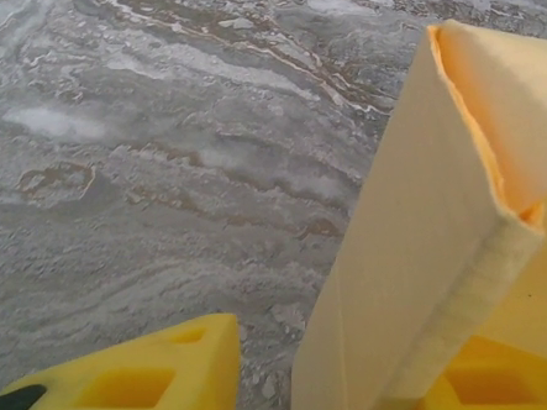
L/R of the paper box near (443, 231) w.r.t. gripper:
Right.
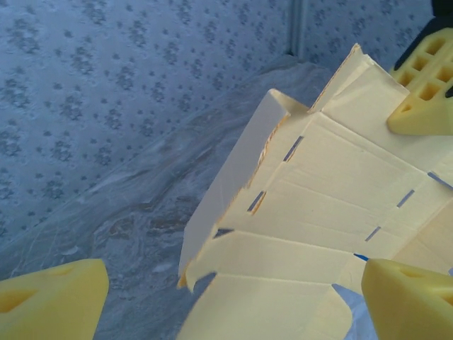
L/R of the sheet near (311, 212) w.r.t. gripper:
Right.
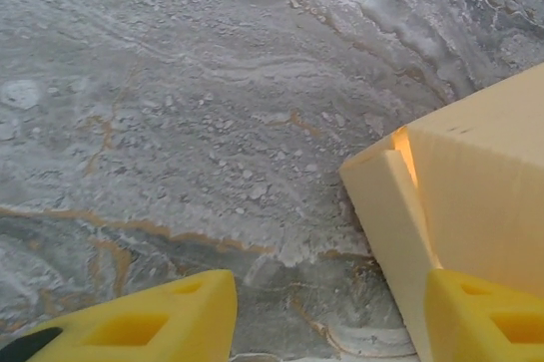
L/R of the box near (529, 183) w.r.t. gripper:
Right.
